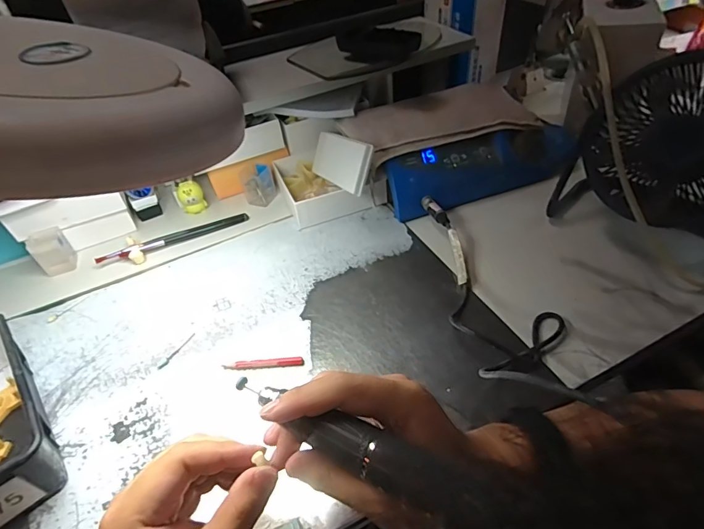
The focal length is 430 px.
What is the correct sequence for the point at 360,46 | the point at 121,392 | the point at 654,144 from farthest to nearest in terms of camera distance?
the point at 360,46 → the point at 654,144 → the point at 121,392

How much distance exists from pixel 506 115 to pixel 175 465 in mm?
547

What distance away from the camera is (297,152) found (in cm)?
62.3

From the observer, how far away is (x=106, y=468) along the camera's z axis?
1.169 ft

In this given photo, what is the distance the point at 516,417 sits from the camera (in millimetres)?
296

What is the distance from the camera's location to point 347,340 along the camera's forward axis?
42.4 centimetres

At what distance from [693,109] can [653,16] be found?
0.582 feet

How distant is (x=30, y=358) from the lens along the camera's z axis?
45.0 cm

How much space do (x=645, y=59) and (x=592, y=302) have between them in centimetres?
32.8

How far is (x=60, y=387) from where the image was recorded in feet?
1.377

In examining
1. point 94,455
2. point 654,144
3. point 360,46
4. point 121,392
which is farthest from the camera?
point 360,46

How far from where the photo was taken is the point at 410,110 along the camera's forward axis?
0.587 metres

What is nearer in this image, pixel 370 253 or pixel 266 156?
pixel 370 253

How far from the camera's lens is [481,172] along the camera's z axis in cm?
55.9

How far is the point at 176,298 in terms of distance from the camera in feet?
1.615

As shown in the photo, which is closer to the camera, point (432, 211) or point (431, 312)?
point (431, 312)

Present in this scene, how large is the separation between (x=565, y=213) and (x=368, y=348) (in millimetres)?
306

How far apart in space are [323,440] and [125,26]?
22.41 inches

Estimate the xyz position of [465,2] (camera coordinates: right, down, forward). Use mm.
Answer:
(168, -386, 635)

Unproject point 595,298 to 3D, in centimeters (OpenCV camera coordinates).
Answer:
(25.0, 3.5, 44.3)

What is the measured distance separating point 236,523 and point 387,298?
10.66 inches

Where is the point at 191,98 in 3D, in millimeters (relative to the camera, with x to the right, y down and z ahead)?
(-93, -97, 251)

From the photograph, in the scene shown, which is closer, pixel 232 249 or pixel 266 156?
pixel 232 249
